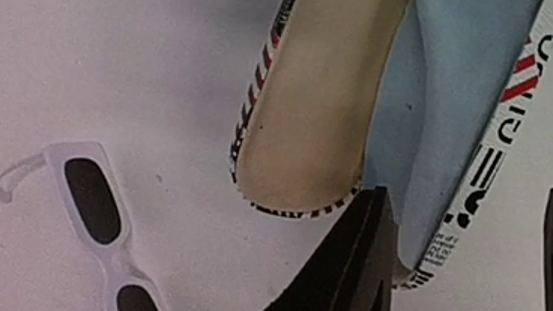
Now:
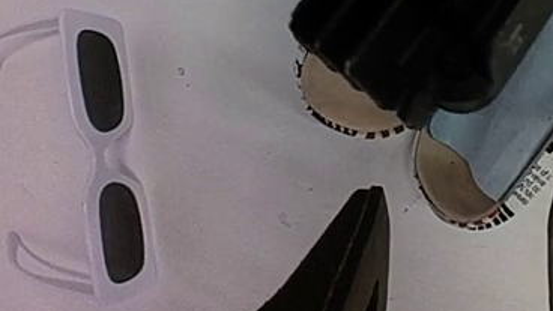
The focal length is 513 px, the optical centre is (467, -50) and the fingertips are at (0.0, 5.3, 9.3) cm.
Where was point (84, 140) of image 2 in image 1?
[91, 254]
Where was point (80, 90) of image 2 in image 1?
[77, 212]
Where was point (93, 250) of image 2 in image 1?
out of view
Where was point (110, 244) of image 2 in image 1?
out of view
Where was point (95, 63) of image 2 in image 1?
[85, 185]
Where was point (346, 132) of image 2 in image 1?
[292, 216]
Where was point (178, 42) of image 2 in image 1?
[150, 153]
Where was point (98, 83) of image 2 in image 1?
[92, 202]
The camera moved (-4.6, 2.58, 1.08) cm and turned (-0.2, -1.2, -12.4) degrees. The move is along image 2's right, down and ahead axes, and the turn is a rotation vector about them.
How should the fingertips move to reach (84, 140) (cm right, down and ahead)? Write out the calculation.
In image 1: (91, 254)
Lens distortion: too large to triangulate
Depth ≈ 17.9 cm
Right of the camera ≈ -17.6 cm
Down from the camera ≈ 8.7 cm
From the fingertips = (right, down, depth) - fingertips = (-17.6, 8.7, 17.9) - (0.0, 5.3, 9.3) = (-17.6, 3.4, 8.6) cm
Is that point where the fingertips would close? no
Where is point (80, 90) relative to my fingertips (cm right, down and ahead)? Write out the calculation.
In image 1: (77, 212)
Lens distortion: too large to triangulate
Depth ≈ 18.5 cm
Right of the camera ≈ -18.0 cm
Down from the camera ≈ 6.5 cm
From the fingertips = (right, down, depth) - fingertips = (-18.0, 6.5, 18.5) - (0.0, 5.3, 9.3) = (-18.0, 1.2, 9.2) cm
Is that point where the fingertips would close? no
